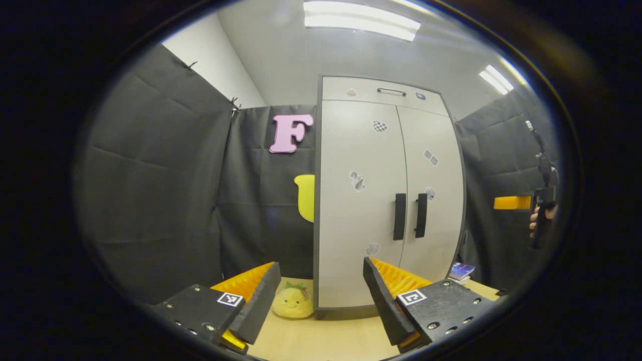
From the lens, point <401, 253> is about 49.9 cm away.
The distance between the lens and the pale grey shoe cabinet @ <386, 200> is 51.6 cm.
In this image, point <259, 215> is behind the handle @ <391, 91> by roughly 35.5 cm.
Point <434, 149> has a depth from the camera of 52.8 cm.
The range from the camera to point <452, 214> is 50.7 cm.
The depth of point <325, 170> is 52.4 cm.
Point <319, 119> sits 54.2 cm from the camera.
